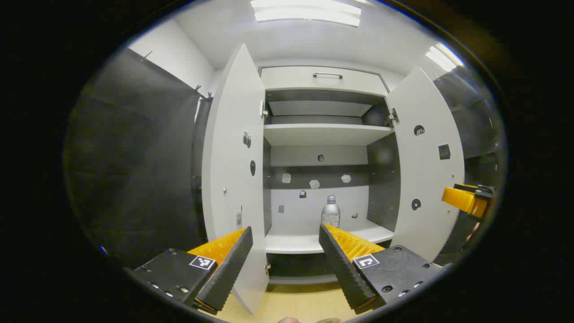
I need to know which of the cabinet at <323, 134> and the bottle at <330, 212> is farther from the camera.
the cabinet
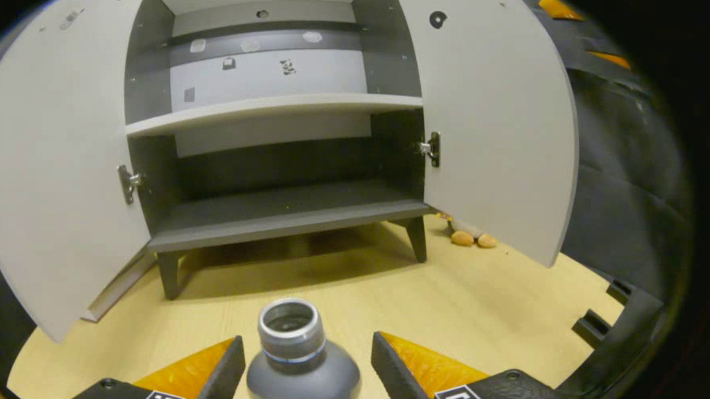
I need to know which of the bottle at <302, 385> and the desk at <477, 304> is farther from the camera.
the desk
